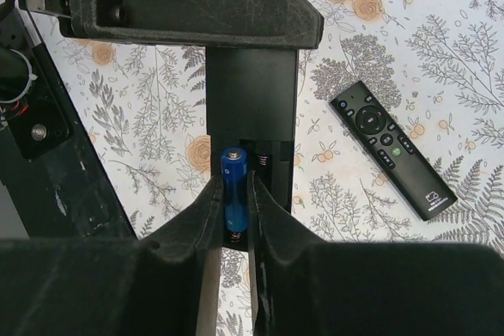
the remote control seen at column 380, row 135 along-axis distance ahead of gripper:
13.9 cm
the remote control seen at column 380, row 135 left-right offset from the gripper axis:
14.3 cm right
the blue battery seen at column 233, row 156 fingertip range:
1.8 cm
